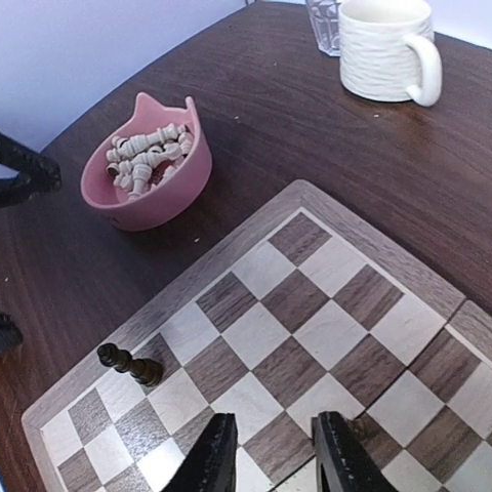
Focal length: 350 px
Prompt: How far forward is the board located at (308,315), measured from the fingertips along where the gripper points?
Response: approx. 99 mm

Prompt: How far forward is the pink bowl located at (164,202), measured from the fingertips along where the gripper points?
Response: approx. 203 mm

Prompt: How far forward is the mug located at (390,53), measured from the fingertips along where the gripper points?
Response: approx. 248 mm

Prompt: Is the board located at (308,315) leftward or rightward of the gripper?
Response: right

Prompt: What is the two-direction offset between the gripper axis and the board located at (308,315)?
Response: 19 mm right; 28 mm down

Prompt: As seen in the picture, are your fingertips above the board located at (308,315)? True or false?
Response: false

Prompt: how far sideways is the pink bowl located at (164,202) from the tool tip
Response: 90 mm left

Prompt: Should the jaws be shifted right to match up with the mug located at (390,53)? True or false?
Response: true

